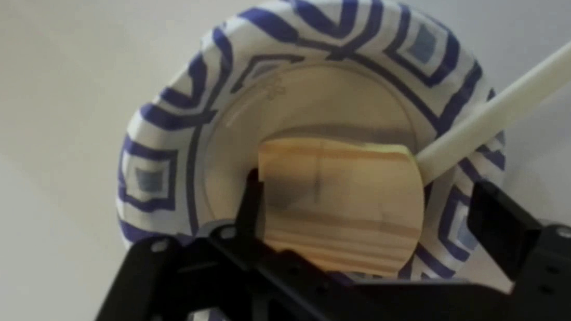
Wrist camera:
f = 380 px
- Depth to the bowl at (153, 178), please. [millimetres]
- Approximately 143 millimetres.
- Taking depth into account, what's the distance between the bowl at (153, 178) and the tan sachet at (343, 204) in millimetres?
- Approximately 76 millimetres.
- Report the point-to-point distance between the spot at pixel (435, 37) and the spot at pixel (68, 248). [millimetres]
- Approximately 223 millimetres.
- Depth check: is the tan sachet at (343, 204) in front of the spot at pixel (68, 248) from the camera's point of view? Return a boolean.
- True
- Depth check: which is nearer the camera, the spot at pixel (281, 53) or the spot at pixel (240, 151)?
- The spot at pixel (281, 53).
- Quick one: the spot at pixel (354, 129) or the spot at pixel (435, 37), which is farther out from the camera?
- The spot at pixel (354, 129).
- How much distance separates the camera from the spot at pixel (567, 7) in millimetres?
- Approximately 148 millimetres.
